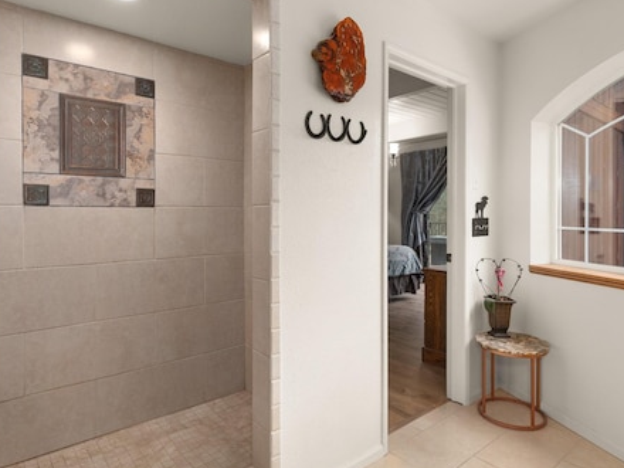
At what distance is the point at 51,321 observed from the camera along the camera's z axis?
2219 mm

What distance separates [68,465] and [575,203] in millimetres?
3274

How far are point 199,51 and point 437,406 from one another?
2.83m

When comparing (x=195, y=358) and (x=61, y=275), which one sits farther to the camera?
(x=195, y=358)

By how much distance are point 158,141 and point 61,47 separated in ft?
2.22

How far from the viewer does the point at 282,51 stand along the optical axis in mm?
1607

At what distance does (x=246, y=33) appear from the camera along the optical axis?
7.62 feet

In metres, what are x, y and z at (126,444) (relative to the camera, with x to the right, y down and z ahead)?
(-1.04, 1.19, 2.31)

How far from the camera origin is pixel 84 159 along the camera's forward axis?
7.37 feet

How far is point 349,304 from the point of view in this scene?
1.92 meters

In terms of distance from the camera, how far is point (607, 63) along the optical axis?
6.75 feet

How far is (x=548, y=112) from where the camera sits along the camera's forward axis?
8.02ft

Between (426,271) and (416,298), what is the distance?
2694mm

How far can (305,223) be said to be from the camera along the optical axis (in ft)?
5.68

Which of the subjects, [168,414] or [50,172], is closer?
[50,172]

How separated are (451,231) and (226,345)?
5.80 ft

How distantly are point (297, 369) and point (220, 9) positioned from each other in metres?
1.85

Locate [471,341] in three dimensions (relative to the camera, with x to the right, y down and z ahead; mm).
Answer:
(1066, 708, 2628)

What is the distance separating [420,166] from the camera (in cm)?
679

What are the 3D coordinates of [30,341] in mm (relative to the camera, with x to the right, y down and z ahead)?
(-1492, 565, 2162)

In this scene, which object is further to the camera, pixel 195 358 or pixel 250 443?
pixel 195 358
